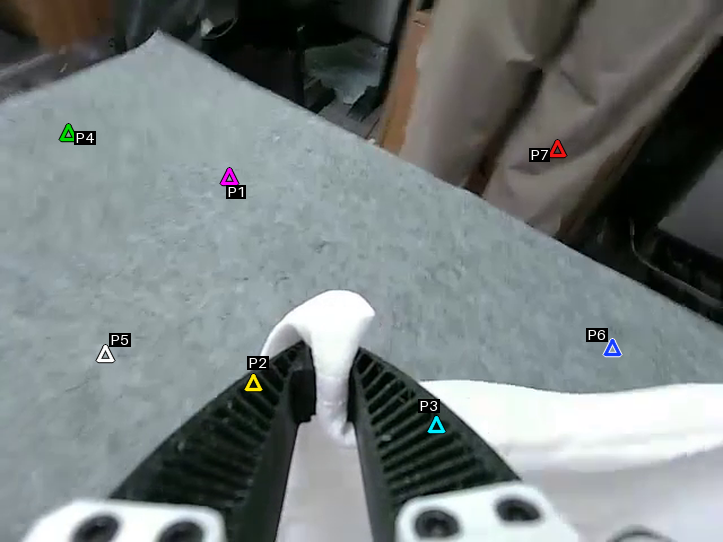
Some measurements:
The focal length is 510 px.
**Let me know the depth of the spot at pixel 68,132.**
Around 45.7 cm

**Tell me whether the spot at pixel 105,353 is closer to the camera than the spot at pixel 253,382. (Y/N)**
N

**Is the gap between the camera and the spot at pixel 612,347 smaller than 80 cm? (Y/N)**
Y

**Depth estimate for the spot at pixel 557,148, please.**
Around 64.0 cm

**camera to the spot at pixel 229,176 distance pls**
Around 44.3 cm

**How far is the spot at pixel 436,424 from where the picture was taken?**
Around 9.8 cm

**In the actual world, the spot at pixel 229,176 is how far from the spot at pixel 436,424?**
Around 38.0 cm

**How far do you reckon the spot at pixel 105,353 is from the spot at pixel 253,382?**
Around 25.0 cm

